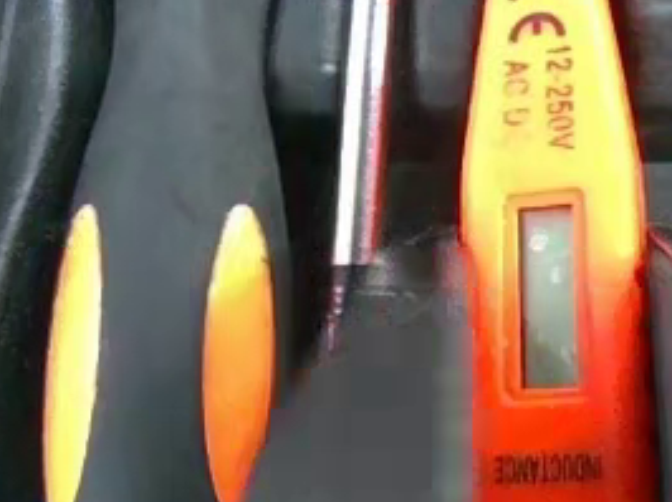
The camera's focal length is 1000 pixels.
Where along the depth axis is the spot at 665,291, counting from the camera? In millimeters, please. Leave out the unit. Answer: 80
How far from the camera would you say the spot at 34,488 is? In millimeters, please. Leave out the unit. Answer: 101
depth of the spot at 648,394
In millimeters, please. Leave out the unit. Answer: 82
What's the 3D distance the spot at 648,394 to the spot at 410,382? In millimeters, please. Leave out the unit. Answer: 23
Checking: how far is the spot at 410,382 from my camera right now? In millimeters, please. Leave out the unit. Answer: 72
How far from the camera would you say the spot at 137,79 is? In millimeters, please. Leave out the unit. Answer: 99
What is the depth value of the spot at 653,483? In millimeters, please. Leave out the unit. Answer: 81
